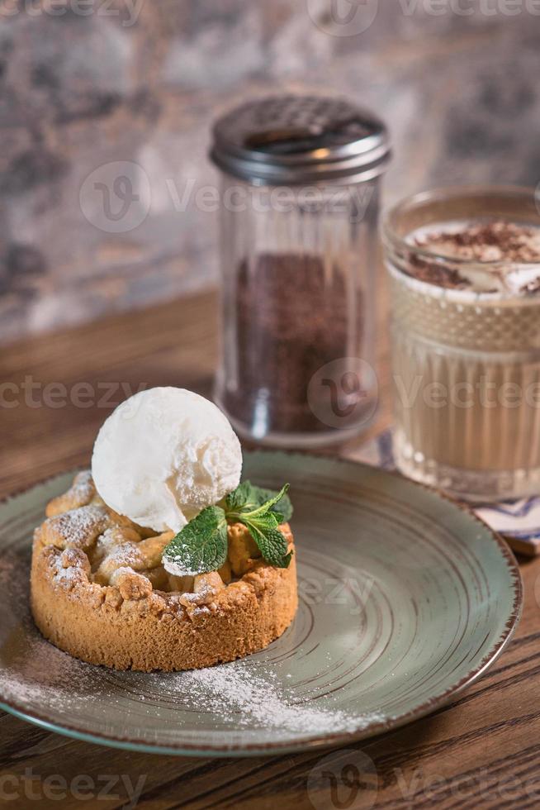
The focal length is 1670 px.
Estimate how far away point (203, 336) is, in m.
0.830
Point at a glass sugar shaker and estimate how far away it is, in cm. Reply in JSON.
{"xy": [297, 267], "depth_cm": 71.6}
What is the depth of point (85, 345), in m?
0.822
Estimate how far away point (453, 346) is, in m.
0.658
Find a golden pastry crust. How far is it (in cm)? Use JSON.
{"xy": [142, 597], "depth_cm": 55.7}
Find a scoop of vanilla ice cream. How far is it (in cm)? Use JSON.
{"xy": [166, 457], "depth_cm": 57.0}
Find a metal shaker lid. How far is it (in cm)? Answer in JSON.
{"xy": [300, 141], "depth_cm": 69.1}
